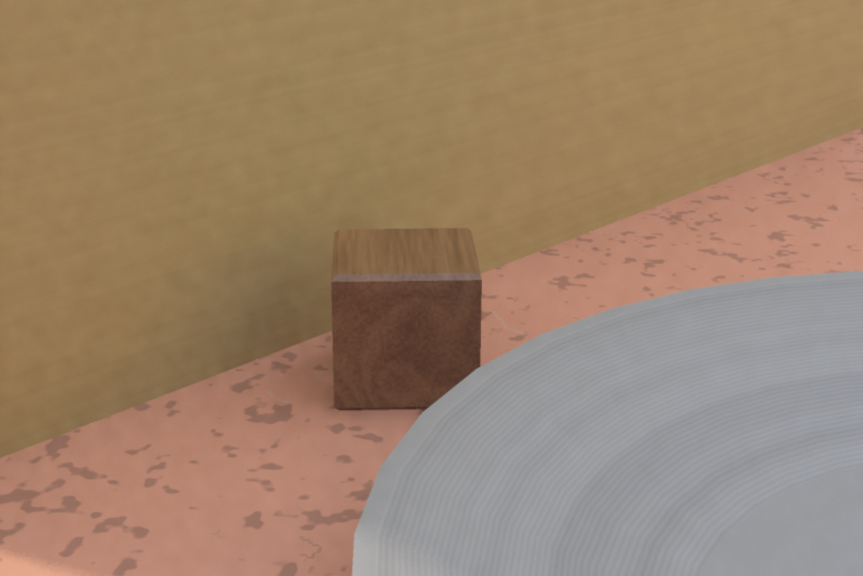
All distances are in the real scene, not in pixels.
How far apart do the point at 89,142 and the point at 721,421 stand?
129 millimetres

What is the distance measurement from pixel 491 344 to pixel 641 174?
0.11 m

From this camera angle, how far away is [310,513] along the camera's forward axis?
0.25 meters

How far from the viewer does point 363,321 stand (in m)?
0.28

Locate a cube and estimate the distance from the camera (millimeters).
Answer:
[404,316], 279 millimeters

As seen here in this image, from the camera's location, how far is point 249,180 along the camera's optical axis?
0.970 feet

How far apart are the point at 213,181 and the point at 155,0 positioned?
40mm

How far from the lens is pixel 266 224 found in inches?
11.90

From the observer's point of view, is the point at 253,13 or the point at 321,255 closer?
the point at 253,13

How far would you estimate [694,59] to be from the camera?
0.41 meters

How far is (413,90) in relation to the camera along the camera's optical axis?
32.5 centimetres

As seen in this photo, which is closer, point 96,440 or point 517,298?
point 96,440

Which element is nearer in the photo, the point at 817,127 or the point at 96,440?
the point at 96,440

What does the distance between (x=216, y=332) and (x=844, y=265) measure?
0.17 m

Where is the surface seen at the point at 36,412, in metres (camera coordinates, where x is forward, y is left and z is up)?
(0.271, 0.076, -0.024)

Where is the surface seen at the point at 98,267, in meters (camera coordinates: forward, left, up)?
(0.273, 0.065, 0.004)

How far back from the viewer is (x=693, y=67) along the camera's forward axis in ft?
1.34

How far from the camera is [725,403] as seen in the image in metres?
0.26
